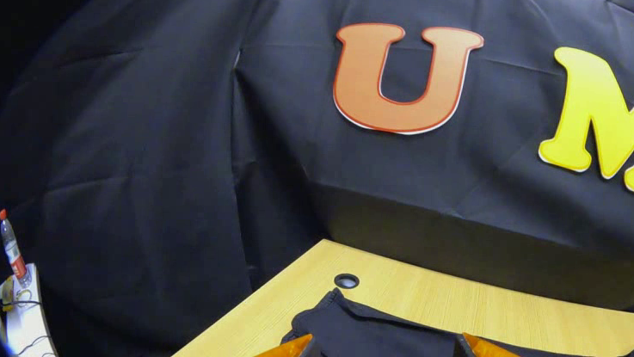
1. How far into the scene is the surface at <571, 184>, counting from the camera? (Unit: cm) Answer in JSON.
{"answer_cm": 36}
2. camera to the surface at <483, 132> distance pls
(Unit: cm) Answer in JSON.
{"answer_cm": 45}
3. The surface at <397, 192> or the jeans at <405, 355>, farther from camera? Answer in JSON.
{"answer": "surface at <397, 192>"}
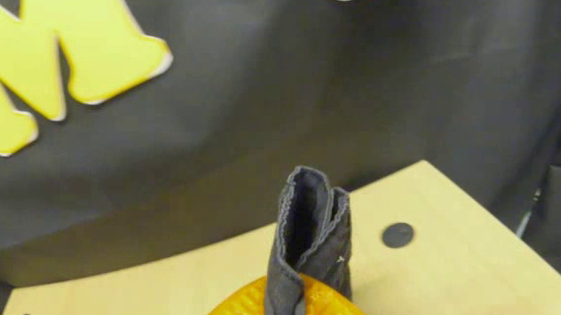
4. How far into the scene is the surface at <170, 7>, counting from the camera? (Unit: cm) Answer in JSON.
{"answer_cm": 35}
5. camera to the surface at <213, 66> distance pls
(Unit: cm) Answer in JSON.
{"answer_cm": 40}
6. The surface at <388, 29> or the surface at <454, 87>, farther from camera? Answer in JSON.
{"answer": "surface at <454, 87>"}
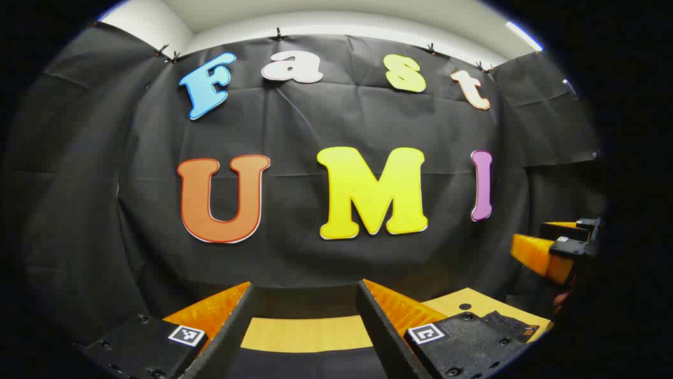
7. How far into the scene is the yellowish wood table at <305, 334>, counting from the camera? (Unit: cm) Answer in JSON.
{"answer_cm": 46}
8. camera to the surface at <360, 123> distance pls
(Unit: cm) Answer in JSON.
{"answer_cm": 54}
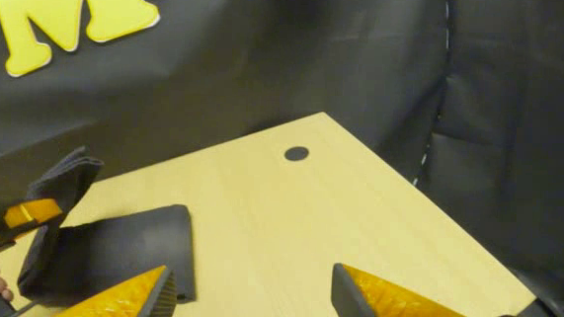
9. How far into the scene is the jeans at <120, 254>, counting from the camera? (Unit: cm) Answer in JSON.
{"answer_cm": 47}
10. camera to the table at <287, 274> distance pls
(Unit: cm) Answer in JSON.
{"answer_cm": 44}
